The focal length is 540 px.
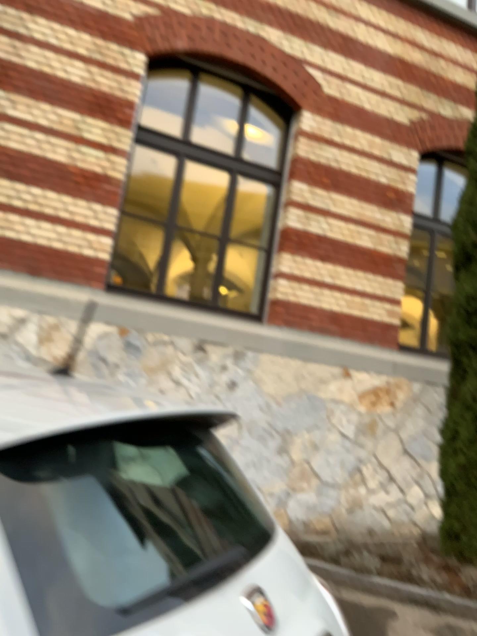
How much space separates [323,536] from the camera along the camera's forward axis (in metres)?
4.58

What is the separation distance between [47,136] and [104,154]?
50cm

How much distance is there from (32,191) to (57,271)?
0.71 metres

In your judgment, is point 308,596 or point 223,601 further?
point 308,596

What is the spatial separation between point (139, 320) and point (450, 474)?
2902 millimetres

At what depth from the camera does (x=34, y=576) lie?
0.90m

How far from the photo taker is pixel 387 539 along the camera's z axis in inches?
175

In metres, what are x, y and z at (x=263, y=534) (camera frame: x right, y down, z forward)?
(0.07, 0.62, 1.50)

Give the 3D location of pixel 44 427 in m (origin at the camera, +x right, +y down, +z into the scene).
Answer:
(-0.36, 0.22, 1.00)

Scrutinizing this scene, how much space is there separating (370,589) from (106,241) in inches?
141

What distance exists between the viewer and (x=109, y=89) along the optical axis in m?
4.94

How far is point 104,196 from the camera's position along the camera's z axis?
490cm

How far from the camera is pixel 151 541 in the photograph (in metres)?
1.15

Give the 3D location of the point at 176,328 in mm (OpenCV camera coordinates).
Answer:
(-564, 155, 4961)

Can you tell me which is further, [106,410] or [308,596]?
[308,596]

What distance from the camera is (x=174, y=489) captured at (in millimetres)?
1283

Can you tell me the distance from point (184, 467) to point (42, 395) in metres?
0.44

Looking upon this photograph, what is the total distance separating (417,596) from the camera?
389cm

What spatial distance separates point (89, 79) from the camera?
16.0 ft

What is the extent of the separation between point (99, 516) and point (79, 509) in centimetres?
5
